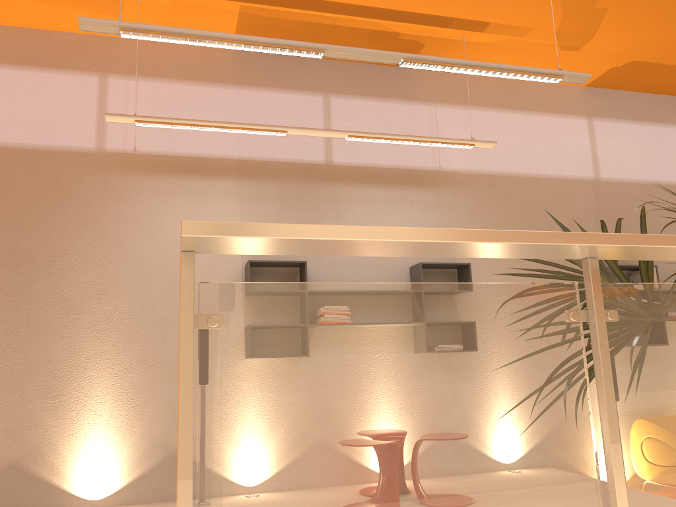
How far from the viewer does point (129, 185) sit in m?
4.88

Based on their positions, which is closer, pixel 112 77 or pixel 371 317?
pixel 371 317

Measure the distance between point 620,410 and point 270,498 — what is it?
0.89 m

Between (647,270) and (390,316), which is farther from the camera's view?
(647,270)

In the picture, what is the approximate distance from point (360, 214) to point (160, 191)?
1.77 m

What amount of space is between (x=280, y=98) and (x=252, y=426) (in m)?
4.53

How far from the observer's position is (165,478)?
452cm

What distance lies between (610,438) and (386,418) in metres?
0.56

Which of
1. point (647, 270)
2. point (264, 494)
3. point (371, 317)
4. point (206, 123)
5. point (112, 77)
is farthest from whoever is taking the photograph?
point (112, 77)

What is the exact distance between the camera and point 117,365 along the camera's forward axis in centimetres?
459

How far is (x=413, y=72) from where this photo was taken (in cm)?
581

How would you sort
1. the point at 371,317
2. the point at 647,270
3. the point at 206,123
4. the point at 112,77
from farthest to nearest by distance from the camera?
the point at 112,77
the point at 206,123
the point at 647,270
the point at 371,317

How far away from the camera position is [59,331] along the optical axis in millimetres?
4526

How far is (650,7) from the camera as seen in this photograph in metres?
4.94

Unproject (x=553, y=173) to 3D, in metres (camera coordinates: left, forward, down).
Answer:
(-2.22, 6.02, -0.82)

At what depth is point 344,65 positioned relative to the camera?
18.4 feet

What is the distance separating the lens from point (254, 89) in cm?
533

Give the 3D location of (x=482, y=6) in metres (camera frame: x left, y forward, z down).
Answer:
(-1.20, 4.84, -2.04)

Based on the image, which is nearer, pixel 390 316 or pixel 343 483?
pixel 343 483

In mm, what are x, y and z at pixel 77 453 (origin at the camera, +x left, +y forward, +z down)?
(1955, 4395, 1499)

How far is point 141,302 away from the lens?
15.5 feet

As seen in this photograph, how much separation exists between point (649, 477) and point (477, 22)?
14.6 feet

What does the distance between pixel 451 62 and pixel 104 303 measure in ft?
10.4
